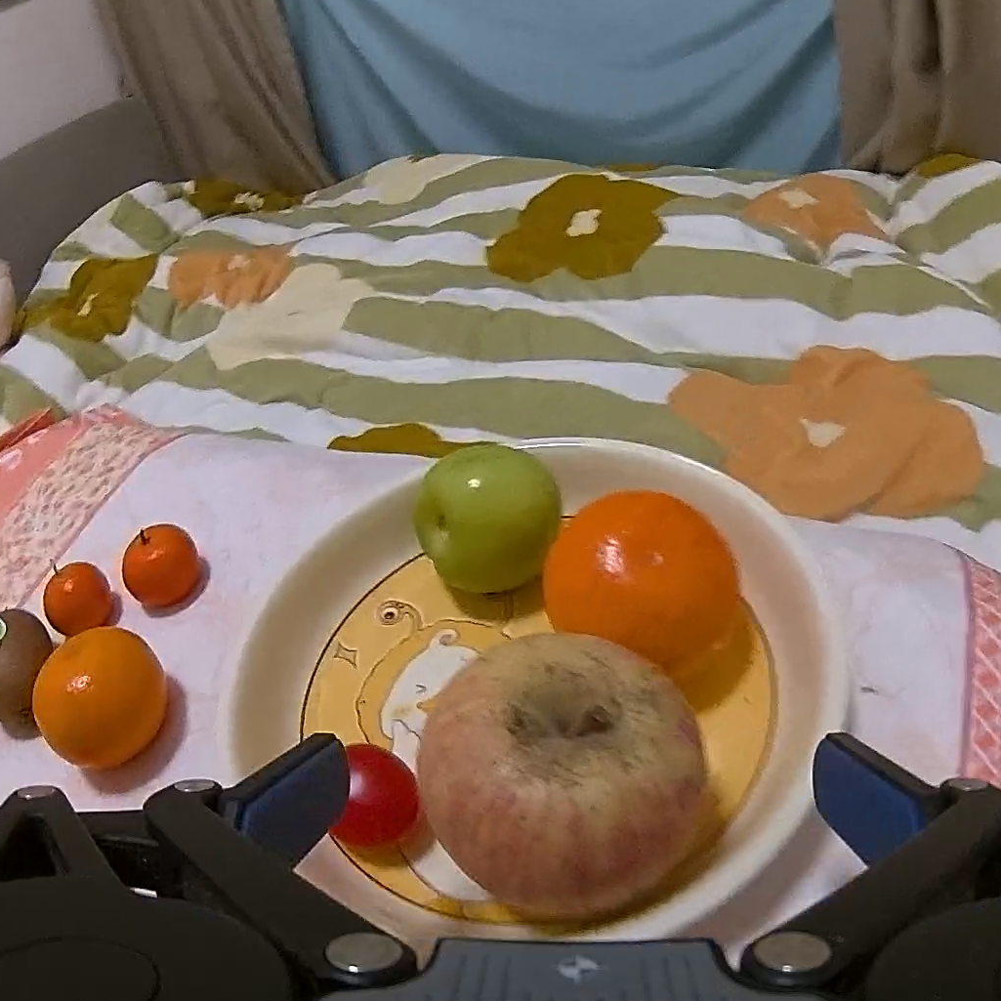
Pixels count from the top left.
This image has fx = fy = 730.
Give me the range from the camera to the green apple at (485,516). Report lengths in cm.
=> That's 24.5 cm.
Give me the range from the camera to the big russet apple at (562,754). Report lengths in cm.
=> That's 15.5 cm.
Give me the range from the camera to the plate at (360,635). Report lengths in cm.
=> That's 27.0 cm.
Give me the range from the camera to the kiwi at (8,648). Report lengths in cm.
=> That's 25.3 cm.
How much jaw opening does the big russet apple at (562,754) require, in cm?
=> About 6.9 cm across.
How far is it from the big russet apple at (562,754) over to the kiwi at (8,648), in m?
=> Estimated: 0.269 m.
